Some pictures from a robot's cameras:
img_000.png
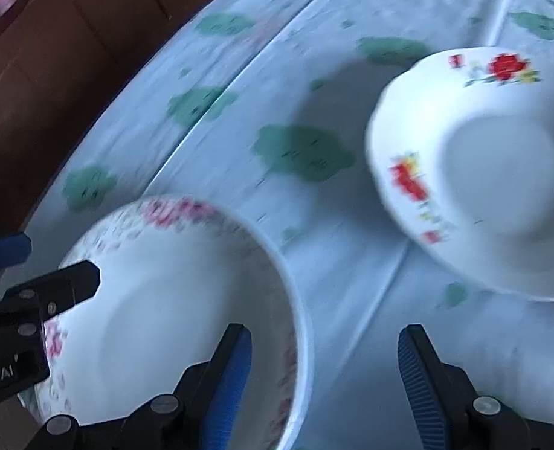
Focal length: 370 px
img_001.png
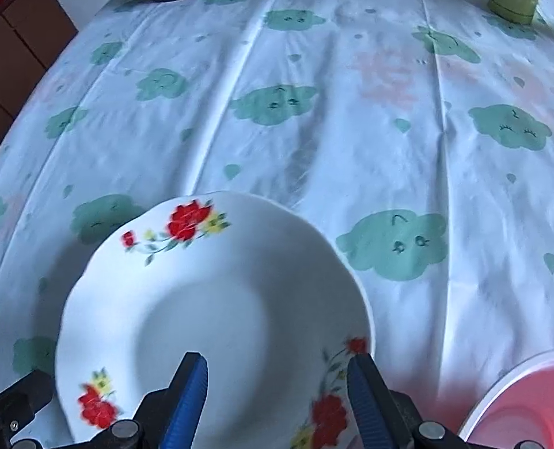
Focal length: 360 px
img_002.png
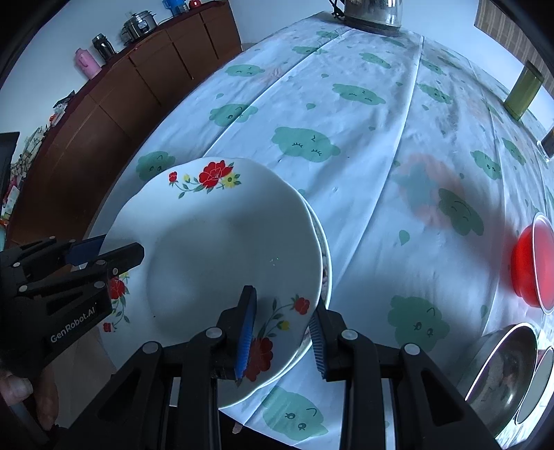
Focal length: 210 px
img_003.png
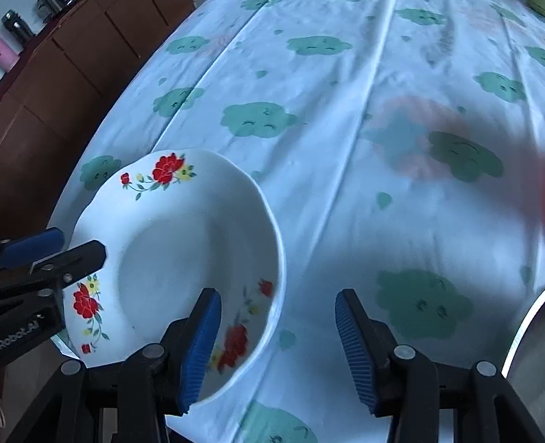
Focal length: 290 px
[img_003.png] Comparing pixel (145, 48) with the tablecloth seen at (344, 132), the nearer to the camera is the tablecloth seen at (344, 132).
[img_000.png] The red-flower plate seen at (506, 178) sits 192 mm from the camera.
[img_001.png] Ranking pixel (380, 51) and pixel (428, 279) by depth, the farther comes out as pixel (380, 51).
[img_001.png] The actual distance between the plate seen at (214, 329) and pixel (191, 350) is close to 18 mm.
